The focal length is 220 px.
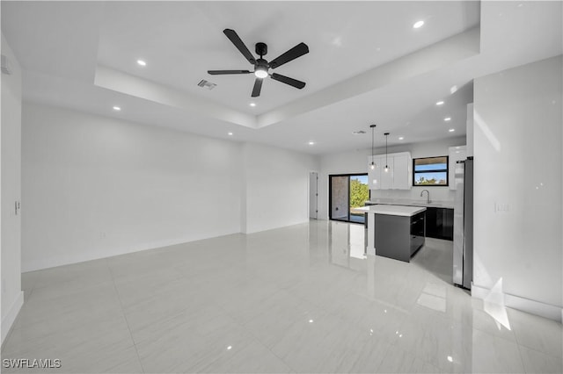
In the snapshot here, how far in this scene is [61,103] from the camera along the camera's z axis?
3580mm

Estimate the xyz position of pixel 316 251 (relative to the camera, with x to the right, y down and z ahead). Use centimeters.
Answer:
(74, 138, 459)

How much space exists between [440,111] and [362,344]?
13.5 ft

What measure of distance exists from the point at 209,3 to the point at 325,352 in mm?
3245

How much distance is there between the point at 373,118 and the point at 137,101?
13.8ft

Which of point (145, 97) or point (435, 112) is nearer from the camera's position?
point (145, 97)

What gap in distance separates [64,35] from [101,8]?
0.65 meters

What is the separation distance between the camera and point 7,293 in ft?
6.96

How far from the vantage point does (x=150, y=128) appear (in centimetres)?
480

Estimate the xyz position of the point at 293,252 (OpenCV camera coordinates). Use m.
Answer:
(0.25, 1.38, 4.53)

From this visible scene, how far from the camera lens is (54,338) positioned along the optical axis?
1.97 meters

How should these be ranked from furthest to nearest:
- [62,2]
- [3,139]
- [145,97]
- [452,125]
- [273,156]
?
[273,156], [452,125], [145,97], [3,139], [62,2]

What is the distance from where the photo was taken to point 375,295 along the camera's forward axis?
2.73 m

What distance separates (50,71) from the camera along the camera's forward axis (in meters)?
2.65

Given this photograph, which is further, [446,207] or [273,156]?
[273,156]

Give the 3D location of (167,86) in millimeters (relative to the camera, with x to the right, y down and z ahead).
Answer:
(-1894, -1674, 3578)

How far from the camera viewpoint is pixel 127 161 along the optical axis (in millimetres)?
4516

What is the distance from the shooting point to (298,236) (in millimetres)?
6016

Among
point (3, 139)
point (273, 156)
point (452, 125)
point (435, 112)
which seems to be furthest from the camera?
point (273, 156)

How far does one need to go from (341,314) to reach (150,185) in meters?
4.57

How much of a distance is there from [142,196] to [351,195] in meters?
7.31

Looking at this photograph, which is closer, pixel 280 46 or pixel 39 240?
pixel 280 46

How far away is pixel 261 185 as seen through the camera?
683 cm
